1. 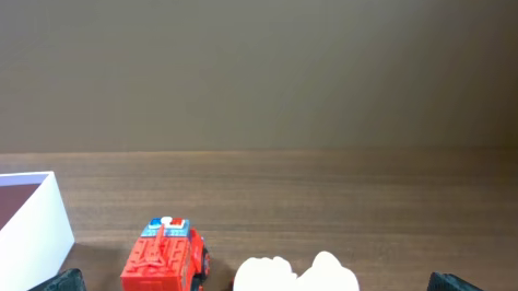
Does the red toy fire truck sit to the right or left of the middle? left
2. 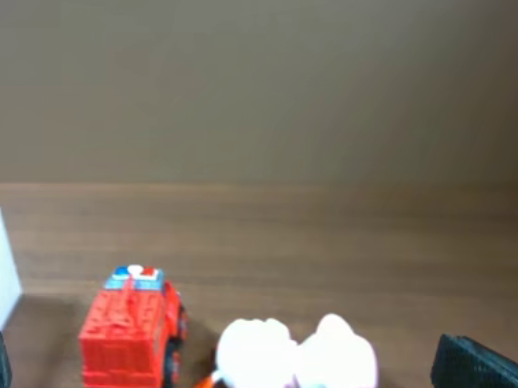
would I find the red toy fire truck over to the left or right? left
